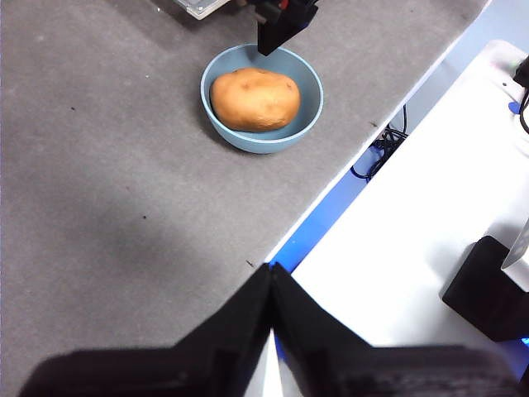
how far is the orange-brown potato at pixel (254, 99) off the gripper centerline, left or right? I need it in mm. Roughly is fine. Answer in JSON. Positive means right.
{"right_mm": -17}
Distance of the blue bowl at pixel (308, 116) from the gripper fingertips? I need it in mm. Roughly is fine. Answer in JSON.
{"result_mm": 284}
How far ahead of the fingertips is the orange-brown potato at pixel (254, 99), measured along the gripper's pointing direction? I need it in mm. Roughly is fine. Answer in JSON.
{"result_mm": 277}
